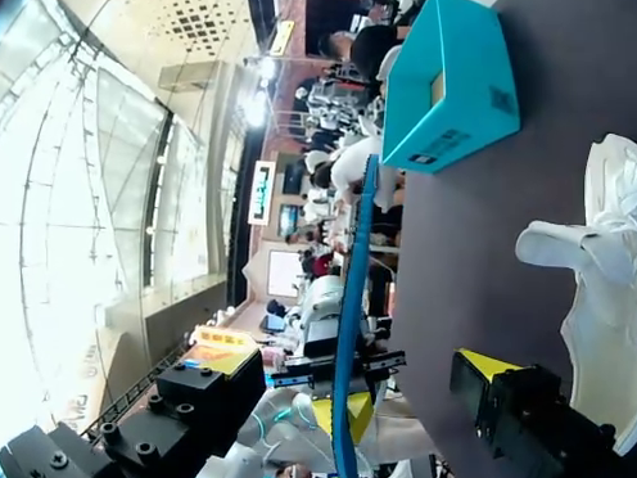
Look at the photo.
1. Does pixel (274, 59) or pixel (525, 348) sit farther from the camera?
[1] pixel (274, 59) [2] pixel (525, 348)
[1] pixel (274, 59)
2. Tell me how far into the scene pixel (314, 314) sits, measured from the camera.
[1] 0.498m [2] 0.336m
[2] 0.336m
3. Find the distance between pixel (428, 125) and the camera.
[1] 1.757m [2] 0.826m [3] 0.389m
[3] 0.389m
4. How far from the camera would you say pixel (519, 321) is?
[1] 0.287m [2] 0.201m
[1] 0.287m
5. Not the pixel distance, the real one: how far is pixel (290, 225) from pixel (274, 59)?
[1] 4.243m [2] 2.796m [3] 1.842m [4] 1.214m
[1] 4.243m
6. Determine the distance from pixel (428, 125) to pixel (253, 288).
[1] 11.884m [2] 7.073m
[2] 7.073m
7. What's the as-the-crow-flies distance from pixel (525, 348) to pixel (519, 321)?
[1] 0.042m [2] 0.016m [3] 0.026m
[1] 0.042m
